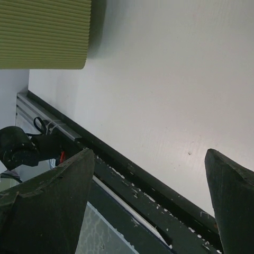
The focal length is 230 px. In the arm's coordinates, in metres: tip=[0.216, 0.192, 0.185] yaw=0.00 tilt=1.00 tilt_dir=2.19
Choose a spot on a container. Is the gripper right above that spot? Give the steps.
Container: at (5, 34)
Going straight down, the gripper lands at: (247, 126)
Error right in the image ≈ -0.277 m
Error up in the image ≈ 0.122 m
Image right, in the arm's axes = (cos(yaw), sin(yaw)) = (cos(0.00), sin(0.00)) = (1.000, 0.000)
Image up, in the arm's axes = (-sin(yaw), cos(yaw)) = (0.000, 1.000)
Move = error right · image right + error up · image up = -0.277 · (1.000, 0.000) + 0.122 · (0.000, 1.000) = (-0.277, 0.122) m
Goal = tip + move = (0.216, 0.192) + (-0.277, 0.122) = (-0.061, 0.314) m
Distance to move = √((-0.277)² + 0.122²) = 0.303 m
Lined up (within 0.02 m)? 0.303 ≥ 0.02, so no
